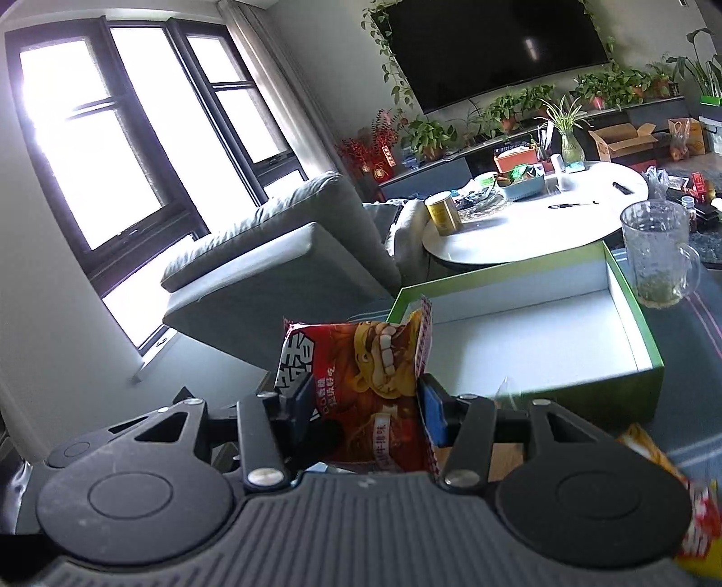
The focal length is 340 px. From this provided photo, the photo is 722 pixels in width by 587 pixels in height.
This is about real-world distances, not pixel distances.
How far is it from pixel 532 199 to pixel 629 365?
0.822m

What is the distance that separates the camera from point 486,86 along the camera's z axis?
1.935 meters

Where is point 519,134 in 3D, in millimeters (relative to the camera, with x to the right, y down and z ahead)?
(1039, -1108, 1871)

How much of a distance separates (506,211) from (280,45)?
2.298 meters

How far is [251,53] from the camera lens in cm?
181.7

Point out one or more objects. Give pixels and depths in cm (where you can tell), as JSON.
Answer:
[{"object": "open green box", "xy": [637, 318], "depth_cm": 21.7}, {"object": "glass pitcher", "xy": [659, 253]}, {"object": "red bag", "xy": [361, 375], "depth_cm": 13.4}, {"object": "grey armchair", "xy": [280, 253], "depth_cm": 59.6}]

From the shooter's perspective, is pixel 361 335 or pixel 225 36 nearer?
pixel 361 335

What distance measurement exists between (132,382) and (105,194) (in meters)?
0.772

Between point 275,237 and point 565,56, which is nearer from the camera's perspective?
point 275,237

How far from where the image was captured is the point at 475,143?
2151 millimetres

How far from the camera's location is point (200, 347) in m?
1.204

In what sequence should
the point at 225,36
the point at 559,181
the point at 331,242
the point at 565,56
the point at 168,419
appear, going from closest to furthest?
the point at 168,419 → the point at 331,242 → the point at 559,181 → the point at 565,56 → the point at 225,36

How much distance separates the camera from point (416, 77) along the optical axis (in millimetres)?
2029

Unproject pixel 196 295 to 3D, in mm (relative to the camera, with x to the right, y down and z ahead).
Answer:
(-382, -11, 702)

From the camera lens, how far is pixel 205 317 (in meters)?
0.759

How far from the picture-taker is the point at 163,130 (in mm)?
1337

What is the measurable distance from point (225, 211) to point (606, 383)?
1.834m

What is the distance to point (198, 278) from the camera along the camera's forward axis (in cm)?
73.8
